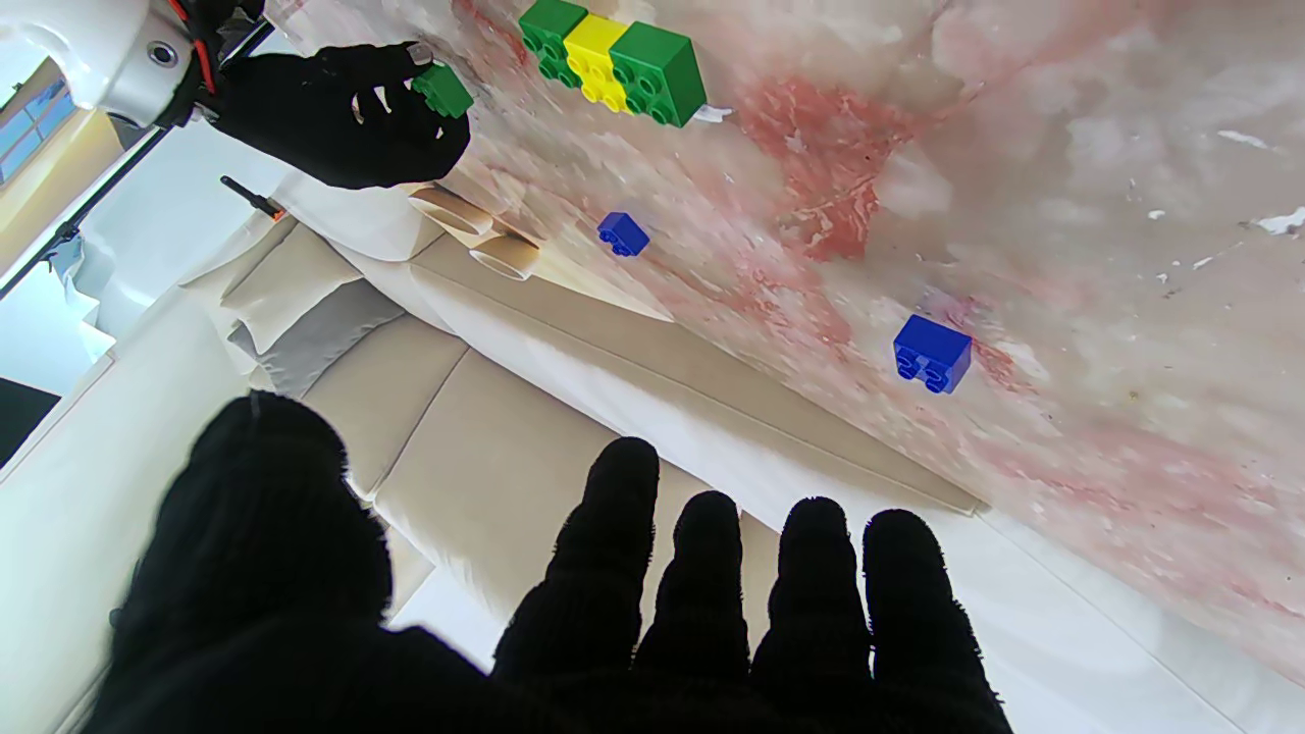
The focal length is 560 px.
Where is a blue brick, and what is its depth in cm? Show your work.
Pixel: (931, 352)
Edges: (919, 381), (944, 326)
Apparent size = √((944 − 919)² + (381 − 326)²) = 60 px
True size ≈ 3.0 cm
Distance from the camera = focal length × true size ÷ apparent size = 560 × 3.0 ÷ 60 = 28.0 cm
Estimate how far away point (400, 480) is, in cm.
67.4
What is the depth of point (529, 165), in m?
0.463
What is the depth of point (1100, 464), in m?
0.286
